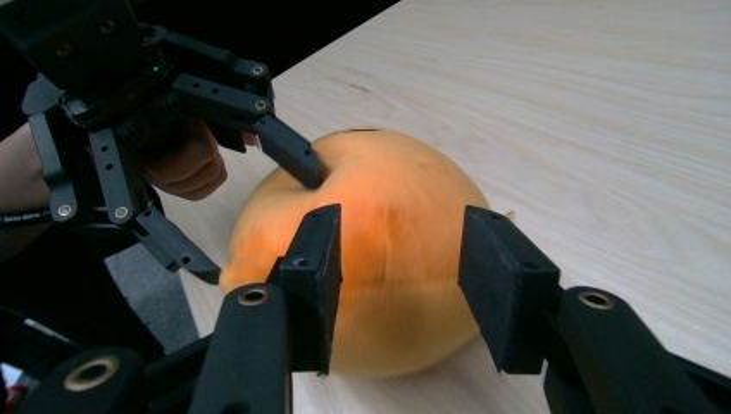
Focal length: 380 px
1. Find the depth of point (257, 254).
Roughly 5.6 inches
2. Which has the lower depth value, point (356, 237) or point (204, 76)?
Point (356, 237)
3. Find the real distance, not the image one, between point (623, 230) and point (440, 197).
Roughly 5.0 inches
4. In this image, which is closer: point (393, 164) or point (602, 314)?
Point (602, 314)
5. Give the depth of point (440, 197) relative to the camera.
Roughly 6.0 inches
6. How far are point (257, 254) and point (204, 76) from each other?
Roughly 4.3 inches
